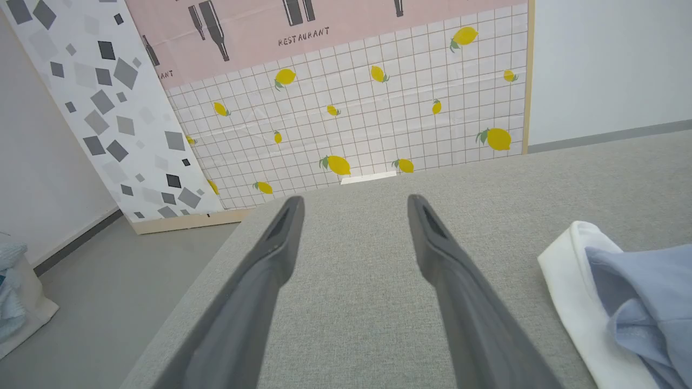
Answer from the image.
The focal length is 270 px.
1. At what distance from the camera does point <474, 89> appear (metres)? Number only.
0.828
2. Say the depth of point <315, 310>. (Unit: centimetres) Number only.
26.8
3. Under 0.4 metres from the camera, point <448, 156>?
no
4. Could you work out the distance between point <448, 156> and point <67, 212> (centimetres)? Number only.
187.2
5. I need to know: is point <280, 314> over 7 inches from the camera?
yes
